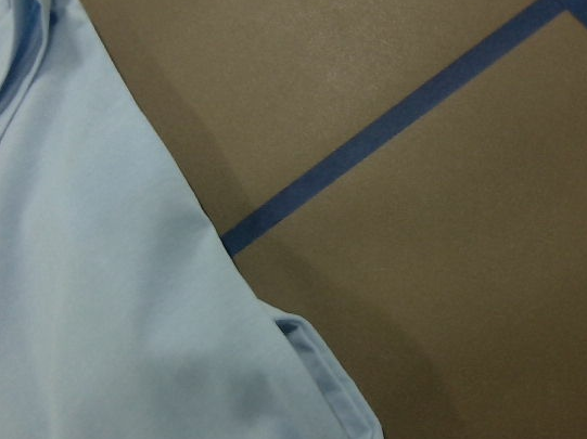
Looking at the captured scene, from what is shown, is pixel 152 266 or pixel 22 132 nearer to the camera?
pixel 152 266

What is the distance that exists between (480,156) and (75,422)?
0.18 metres

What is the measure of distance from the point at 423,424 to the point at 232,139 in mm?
131

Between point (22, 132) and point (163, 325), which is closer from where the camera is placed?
point (163, 325)

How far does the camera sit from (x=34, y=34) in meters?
0.24

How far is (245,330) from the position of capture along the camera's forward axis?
0.18 m

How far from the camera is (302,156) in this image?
200mm

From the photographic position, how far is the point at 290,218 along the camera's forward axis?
0.20m

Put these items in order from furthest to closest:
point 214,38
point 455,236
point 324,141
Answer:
1. point 214,38
2. point 324,141
3. point 455,236

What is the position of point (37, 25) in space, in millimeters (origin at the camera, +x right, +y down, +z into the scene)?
(-123, -93, 245)

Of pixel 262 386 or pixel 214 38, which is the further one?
pixel 214 38

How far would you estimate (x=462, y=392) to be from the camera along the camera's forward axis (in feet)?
0.54

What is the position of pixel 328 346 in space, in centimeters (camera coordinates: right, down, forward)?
(1.3, 4.6, 18.0)

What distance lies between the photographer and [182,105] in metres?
0.22

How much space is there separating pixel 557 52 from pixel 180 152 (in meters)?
0.15

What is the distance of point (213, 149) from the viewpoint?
0.694ft

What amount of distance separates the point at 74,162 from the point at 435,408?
7.11 inches

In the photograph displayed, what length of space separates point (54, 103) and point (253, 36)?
0.326ft

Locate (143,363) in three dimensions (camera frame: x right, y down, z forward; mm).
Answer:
(-56, 54, 190)

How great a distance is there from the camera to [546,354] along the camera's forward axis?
0.16 metres

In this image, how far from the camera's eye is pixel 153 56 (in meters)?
0.23

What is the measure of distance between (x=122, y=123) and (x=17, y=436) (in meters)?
0.14

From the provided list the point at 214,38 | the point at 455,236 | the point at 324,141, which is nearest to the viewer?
the point at 455,236
